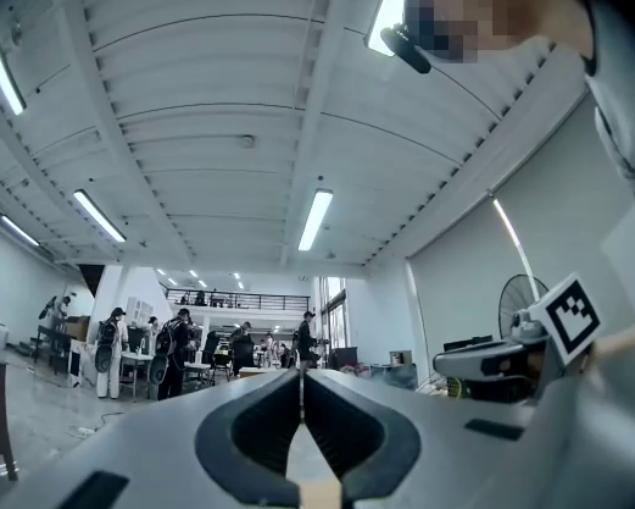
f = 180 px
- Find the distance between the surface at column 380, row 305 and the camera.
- roughly 3.55 m
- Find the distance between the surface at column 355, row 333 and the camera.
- roughly 4.33 m
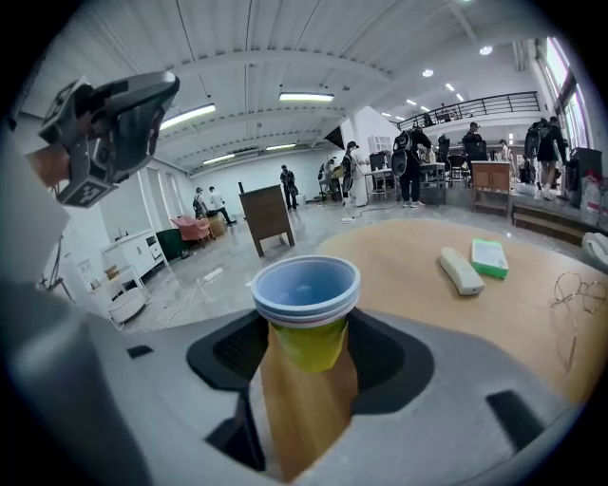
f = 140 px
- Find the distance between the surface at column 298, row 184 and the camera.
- roughly 5.95 m
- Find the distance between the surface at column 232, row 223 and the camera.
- roughly 5.76 m
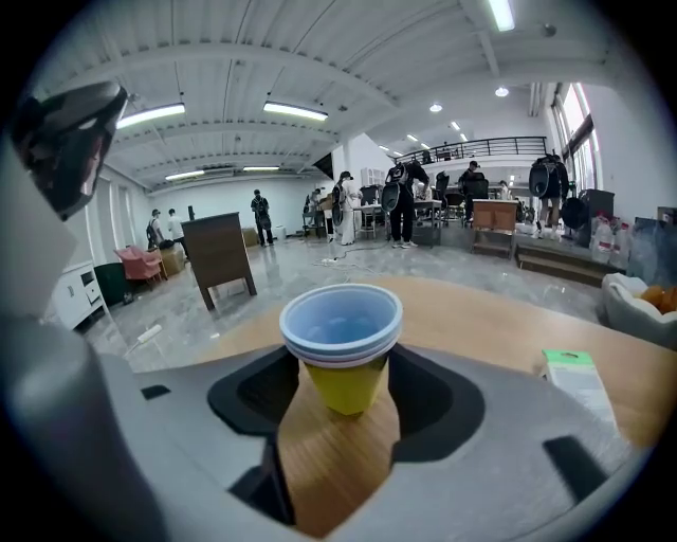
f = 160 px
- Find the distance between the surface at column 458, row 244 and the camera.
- roughly 2.36 m
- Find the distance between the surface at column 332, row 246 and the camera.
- roughly 3.39 m
